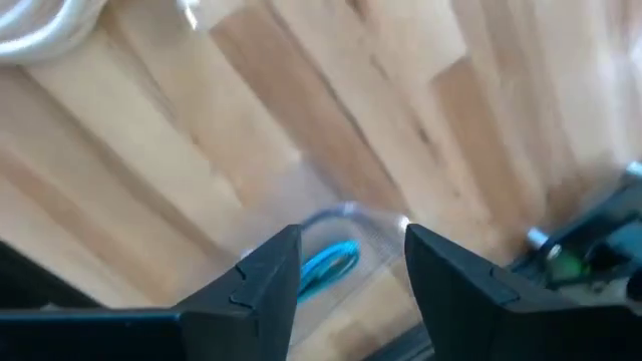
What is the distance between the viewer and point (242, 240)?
0.796 feet

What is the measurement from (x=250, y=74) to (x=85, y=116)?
0.323 ft

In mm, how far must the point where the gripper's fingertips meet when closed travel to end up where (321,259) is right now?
146

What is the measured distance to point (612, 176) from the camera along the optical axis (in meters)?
0.29

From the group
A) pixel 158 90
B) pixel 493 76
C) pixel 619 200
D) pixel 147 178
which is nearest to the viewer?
pixel 158 90

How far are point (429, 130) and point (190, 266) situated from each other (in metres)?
0.20

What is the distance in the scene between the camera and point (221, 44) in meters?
0.19

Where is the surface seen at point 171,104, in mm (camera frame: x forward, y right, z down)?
(194, -94, -46)

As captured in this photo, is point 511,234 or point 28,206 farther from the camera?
point 511,234

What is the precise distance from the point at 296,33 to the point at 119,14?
0.10m

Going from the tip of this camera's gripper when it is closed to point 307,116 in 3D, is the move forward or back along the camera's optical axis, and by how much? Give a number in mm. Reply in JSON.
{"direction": "forward", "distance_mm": 105}

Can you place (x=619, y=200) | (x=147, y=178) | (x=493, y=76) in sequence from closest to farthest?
1. (x=147, y=178)
2. (x=493, y=76)
3. (x=619, y=200)

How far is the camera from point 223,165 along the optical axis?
0.709 feet

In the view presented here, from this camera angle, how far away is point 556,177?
28.1 cm

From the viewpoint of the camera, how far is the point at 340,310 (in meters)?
0.29

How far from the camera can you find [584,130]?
0.872 ft

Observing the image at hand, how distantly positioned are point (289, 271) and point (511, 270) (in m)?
0.30

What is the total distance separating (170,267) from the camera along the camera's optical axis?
23.9 centimetres

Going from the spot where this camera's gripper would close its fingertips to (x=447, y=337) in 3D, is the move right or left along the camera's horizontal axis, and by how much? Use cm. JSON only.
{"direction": "right", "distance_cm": 1.8}

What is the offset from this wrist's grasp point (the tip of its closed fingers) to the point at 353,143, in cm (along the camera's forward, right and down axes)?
(12.0, 0.8, -4.5)

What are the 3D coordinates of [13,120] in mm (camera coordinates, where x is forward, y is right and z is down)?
(180, -176, -34)

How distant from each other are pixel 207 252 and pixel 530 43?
0.28 m

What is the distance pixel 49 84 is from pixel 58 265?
0.12 m

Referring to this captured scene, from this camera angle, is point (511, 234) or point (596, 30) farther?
point (511, 234)

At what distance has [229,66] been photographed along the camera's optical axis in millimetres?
192

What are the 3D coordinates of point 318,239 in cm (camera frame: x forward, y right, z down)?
(25.7, -0.7, 4.6)

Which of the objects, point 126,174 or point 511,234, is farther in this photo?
point 511,234
